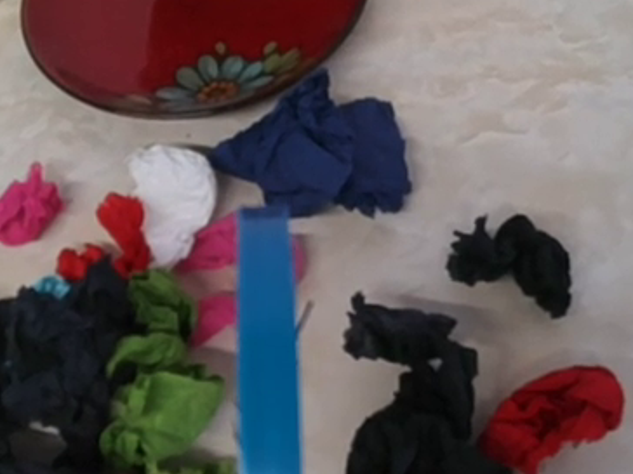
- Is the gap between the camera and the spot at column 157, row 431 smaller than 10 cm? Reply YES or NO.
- NO
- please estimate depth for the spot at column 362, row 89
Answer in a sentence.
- The spot at column 362, row 89 sits 37.0 cm from the camera.
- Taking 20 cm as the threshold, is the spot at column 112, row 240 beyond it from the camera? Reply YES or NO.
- YES
